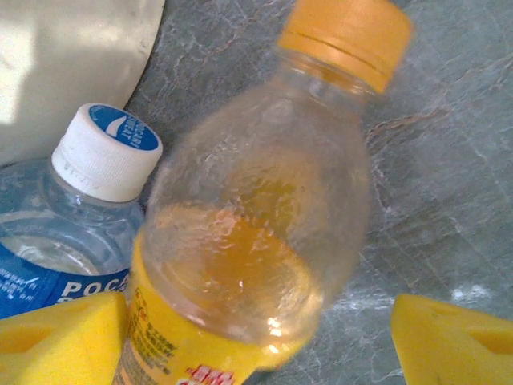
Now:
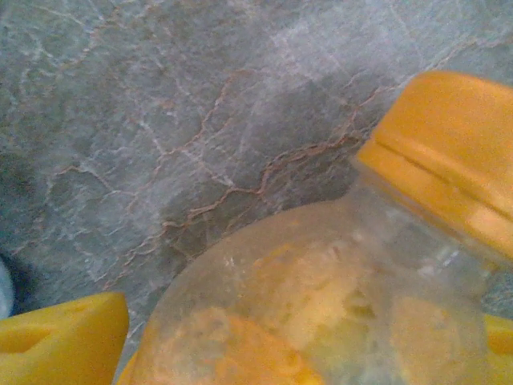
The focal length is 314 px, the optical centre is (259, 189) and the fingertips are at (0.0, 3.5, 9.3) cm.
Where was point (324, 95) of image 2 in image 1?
[421, 75]
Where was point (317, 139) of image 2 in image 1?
[413, 111]
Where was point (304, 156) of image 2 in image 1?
[400, 124]
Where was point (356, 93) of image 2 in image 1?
[449, 74]
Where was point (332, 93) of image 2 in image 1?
[428, 74]
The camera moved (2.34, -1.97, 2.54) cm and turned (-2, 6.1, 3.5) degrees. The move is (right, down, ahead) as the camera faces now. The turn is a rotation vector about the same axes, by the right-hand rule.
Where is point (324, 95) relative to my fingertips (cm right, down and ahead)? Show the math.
In image 1: (421, 75)
Lens distortion: small
Corrected for the turn = (421, 75) rotated by (2, -6.1, -3.5) degrees = (375, 60)
Disparity in x = 375 - 324 = 51 px
Pixels from centre = 375 - 259 = 116 px
Depth = (focal length * move right - pixels from centre * move ahead) / disparity = (314 * 2.34 - 116 * 2.54) / 51 = (734.76 - 294.64) / 51 = 440.12 / 51 = 8.6 cm
Right of the camera = (x - centre x) * depth / focal length = (324 - 259) * 8.6 / 314 = 1.8 cm
Down from the camera = (y - centre y) * depth / focal length = (95 - 189) * 8.6 / 314 = -2.6 cm
Offset = (right, down, depth) - fingertips = (1.8, -2.6, 8.6) - (0.0, 3.5, 9.3) = (1.8, -6.1, -0.7) cm
Between the fingers? no
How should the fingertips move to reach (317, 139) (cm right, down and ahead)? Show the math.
In image 1: (413, 111)
Lens distortion: small
Corrected for the turn = (413, 111) rotated by (2, -6.1, -3.5) degrees = (370, 95)
Disparity in x = 370 - 317 = 53 px
Pixels from centre = 370 - 259 = 111 px
Depth = (focal length * move right - pixels from centre * move ahead) / disparity = (314 * 2.34 - 111 * 2.54) / 53 = (734.76 - 281.94) / 53 = 452.82 / 53 = 8.5 cm
Right of the camera = (x - centre x) * depth / focal length = (317 - 259) * 8.5 / 314 = 1.6 cm
Down from the camera = (y - centre y) * depth / focal length = (139 - 189) * 8.5 / 314 = -1.4 cm
Offset = (right, down, depth) - fingertips = (1.6, -1.4, 8.5) - (0.0, 3.5, 9.3) = (1.6, -4.9, -0.8) cm
Between the fingers? no
